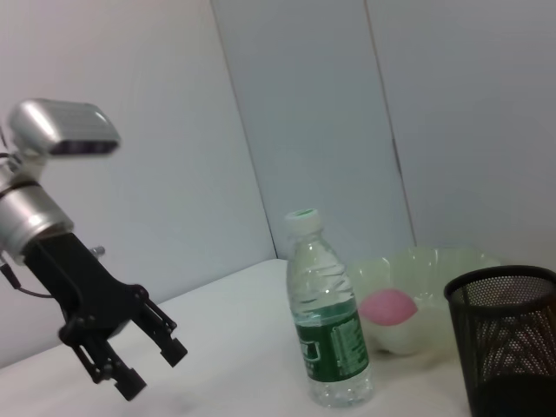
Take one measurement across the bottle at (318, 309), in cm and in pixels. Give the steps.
True span ≈ 5.9 cm
Edges: (292, 316), (356, 300)
Span in the image = √((356 − 292)² + (316 − 300)²) = 66 px
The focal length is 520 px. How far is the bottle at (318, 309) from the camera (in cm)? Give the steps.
Depth = focal length × true span ÷ span in the image = 520 × 5.9 ÷ 66 = 46.5 cm
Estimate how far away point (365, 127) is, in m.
0.724
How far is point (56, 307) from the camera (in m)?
0.840
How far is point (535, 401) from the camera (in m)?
0.372
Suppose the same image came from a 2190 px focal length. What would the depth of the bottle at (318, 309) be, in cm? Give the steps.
Depth = focal length × true span ÷ span in the image = 2190 × 5.9 ÷ 66 = 195.8 cm
